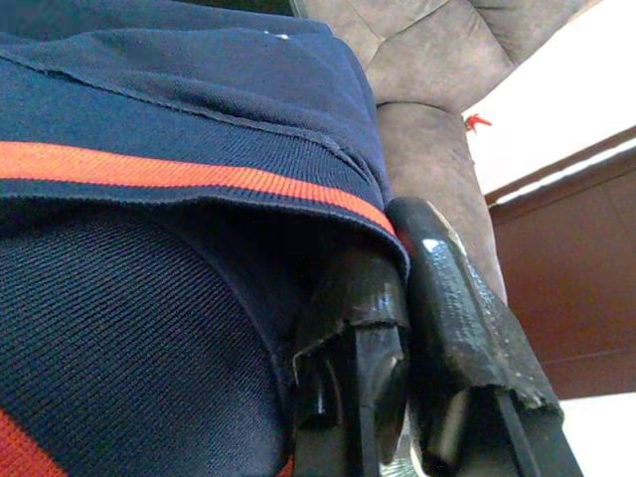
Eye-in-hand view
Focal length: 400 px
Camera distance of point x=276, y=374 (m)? 0.078 m.
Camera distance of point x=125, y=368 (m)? 0.067 m.
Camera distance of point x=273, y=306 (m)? 0.081 m.
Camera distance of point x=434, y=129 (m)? 0.894 m.
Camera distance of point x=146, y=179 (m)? 0.074 m.
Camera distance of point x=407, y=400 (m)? 0.062 m.
